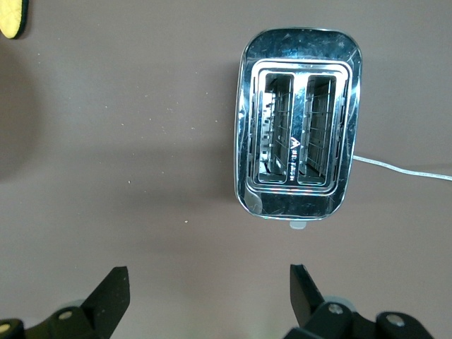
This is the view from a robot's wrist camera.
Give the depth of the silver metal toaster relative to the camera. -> 33.8 cm.
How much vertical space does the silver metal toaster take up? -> 17.7 cm.
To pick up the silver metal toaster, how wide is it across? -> 15.3 cm.
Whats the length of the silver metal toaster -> 24.1 cm.
